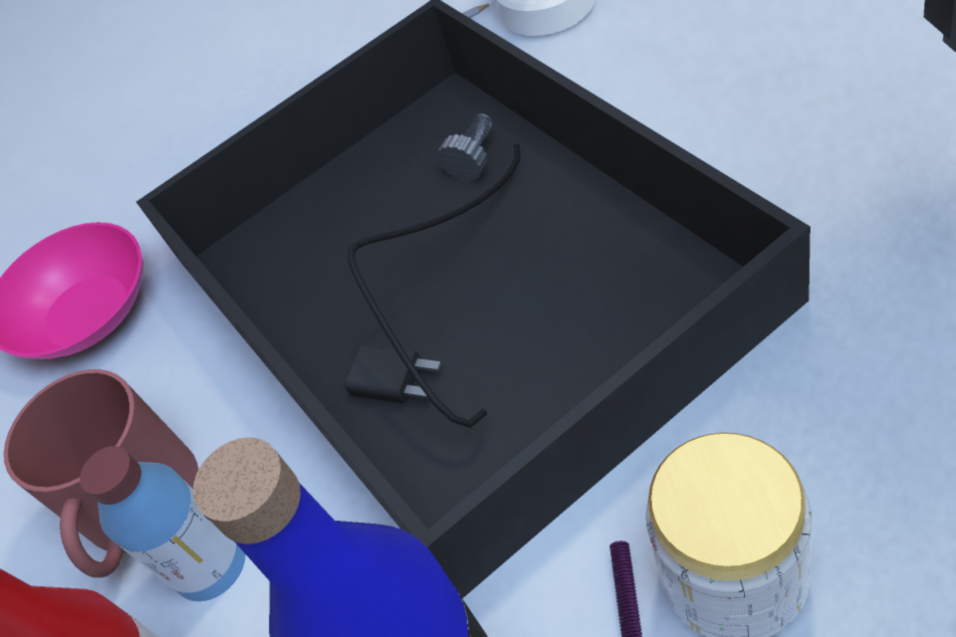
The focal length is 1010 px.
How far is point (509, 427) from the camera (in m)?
0.664
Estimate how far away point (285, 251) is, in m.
0.816
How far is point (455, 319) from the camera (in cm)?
73.0
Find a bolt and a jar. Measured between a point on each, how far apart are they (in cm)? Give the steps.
Bolt: at (466, 150), depth ≈ 78.4 cm
Jar: at (730, 535), depth ≈ 48.5 cm
Offset in the image plane ≈ 26.9 cm
Depth offset = 78.4 - 48.5 = 29.9 cm
Total distance = √(offset in the image plane² + depth offset²) = √(26.9² + 29.9²) = 40.2 cm
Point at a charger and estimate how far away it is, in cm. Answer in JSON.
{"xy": [385, 374], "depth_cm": 69.2}
